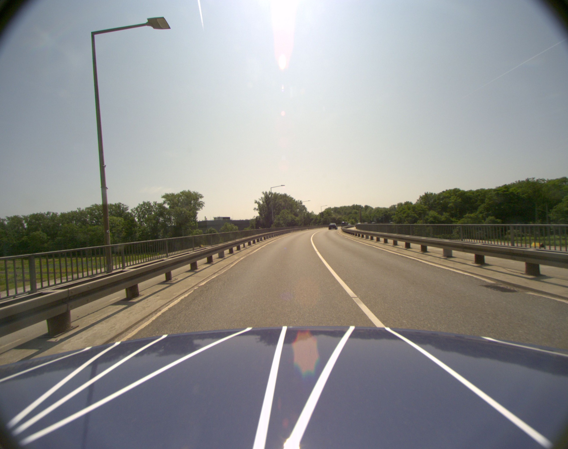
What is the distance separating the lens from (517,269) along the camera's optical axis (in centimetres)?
582

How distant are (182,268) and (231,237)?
12952 mm

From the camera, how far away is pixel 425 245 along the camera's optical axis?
27.2 ft

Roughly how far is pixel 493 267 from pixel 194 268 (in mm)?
9534

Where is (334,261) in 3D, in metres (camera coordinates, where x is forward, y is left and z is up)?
(8.70, -2.18, -1.51)

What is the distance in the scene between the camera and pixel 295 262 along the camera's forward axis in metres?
8.57

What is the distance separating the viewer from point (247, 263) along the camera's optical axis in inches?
350

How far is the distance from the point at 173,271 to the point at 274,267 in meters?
3.59

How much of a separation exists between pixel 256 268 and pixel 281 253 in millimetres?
3680

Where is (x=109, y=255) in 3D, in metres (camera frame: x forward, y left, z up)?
(6.69, 5.88, -0.97)

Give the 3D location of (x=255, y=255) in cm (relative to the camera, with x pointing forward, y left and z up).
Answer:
(1091, 162, -158)

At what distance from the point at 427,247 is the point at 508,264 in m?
3.04

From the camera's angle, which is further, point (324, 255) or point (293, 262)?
point (324, 255)

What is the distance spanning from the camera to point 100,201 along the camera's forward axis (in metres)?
6.83

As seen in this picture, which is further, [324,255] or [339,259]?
[324,255]

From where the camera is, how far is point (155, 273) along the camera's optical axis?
4.50 m

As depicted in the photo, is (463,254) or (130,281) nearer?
(130,281)

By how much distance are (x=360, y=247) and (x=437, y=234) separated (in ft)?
14.5

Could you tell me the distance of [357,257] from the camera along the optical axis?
9407 millimetres

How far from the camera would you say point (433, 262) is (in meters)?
7.55

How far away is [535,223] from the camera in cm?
7404

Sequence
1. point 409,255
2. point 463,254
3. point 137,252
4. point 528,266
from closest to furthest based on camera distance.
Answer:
1. point 528,266
2. point 463,254
3. point 137,252
4. point 409,255

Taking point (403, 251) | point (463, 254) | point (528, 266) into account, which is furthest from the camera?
point (403, 251)
